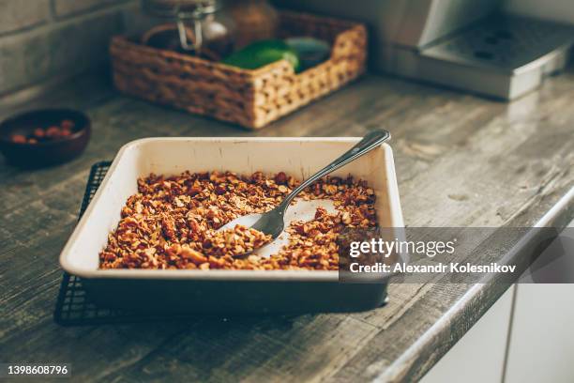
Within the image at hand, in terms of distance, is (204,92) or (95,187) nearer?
(95,187)

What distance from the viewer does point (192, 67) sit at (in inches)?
44.4

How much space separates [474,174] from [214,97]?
43 centimetres

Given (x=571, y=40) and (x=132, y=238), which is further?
(x=571, y=40)

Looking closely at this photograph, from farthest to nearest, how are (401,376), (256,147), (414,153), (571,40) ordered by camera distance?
(571,40) → (414,153) → (256,147) → (401,376)

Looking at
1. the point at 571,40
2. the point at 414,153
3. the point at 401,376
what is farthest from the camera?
the point at 571,40

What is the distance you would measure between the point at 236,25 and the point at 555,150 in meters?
0.61

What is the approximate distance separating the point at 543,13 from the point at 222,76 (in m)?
0.68

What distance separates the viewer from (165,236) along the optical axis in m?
0.73

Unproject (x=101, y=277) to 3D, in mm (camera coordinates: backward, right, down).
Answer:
(-581, -155, 72)

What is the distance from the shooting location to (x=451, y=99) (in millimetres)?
1232

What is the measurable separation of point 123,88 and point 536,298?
787mm

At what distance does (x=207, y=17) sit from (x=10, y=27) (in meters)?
0.33

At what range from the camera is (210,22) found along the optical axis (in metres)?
1.22

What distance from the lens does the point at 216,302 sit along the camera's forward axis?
0.60m

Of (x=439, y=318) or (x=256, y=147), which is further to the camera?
(x=256, y=147)

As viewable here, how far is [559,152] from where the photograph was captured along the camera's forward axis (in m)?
1.03

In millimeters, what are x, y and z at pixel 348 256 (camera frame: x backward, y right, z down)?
(-667, 59, 63)

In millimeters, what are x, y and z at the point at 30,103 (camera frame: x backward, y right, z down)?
(-1232, -455, -155)

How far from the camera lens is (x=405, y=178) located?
97cm

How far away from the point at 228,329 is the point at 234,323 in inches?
0.4

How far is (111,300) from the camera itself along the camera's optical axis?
61 cm

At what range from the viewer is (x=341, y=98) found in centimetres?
124
